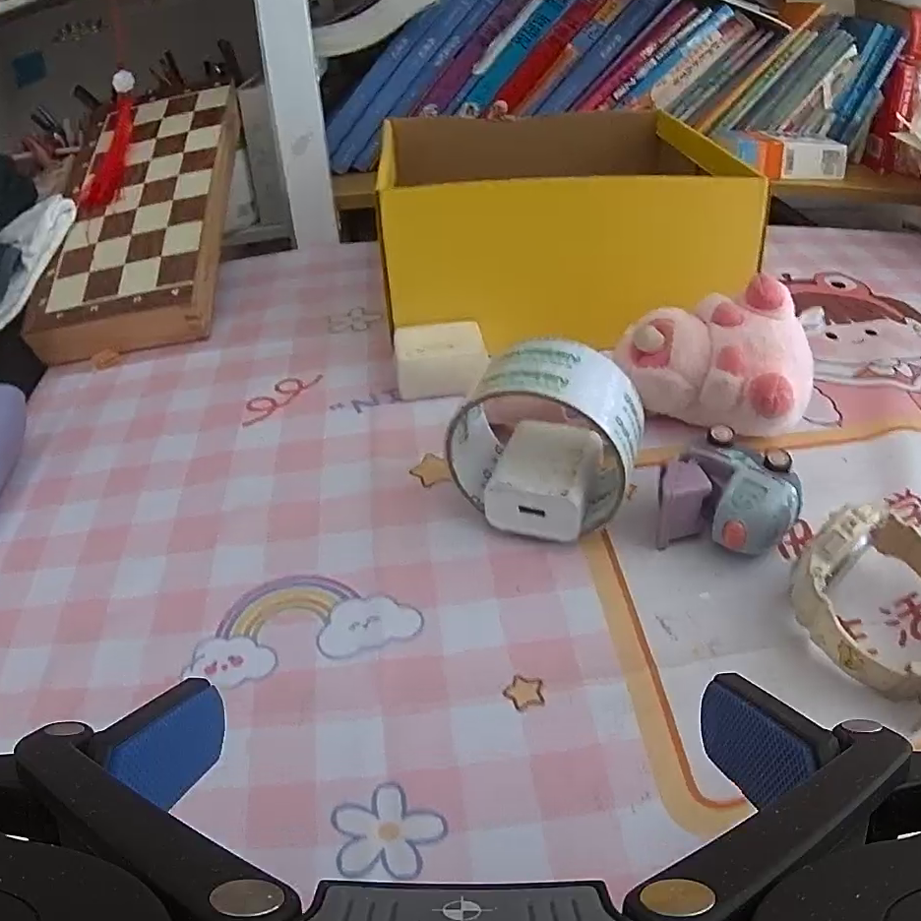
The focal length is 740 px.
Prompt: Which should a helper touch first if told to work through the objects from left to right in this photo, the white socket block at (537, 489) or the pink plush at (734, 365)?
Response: the white socket block

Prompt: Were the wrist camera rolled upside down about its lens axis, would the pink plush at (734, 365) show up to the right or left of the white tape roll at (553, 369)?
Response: left

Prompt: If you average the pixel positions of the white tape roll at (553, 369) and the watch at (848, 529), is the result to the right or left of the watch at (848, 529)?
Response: left

